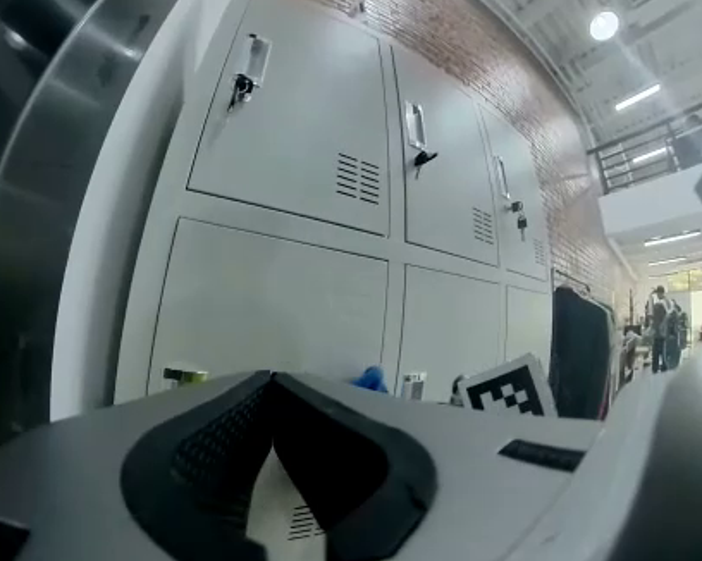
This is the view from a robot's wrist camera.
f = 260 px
The camera sees the point at (52,145) at a depth of 5cm.
Along the camera's viewing axis, the point at (123,238) is 18cm out.
Looking through the camera, the point at (121,47) is about 7cm away.
The point at (372,7) appears at a camera distance of 103cm.
The range from the camera to the point at (453,104) is 49cm.
The distance between the lens and the point at (501,274) is 51cm.
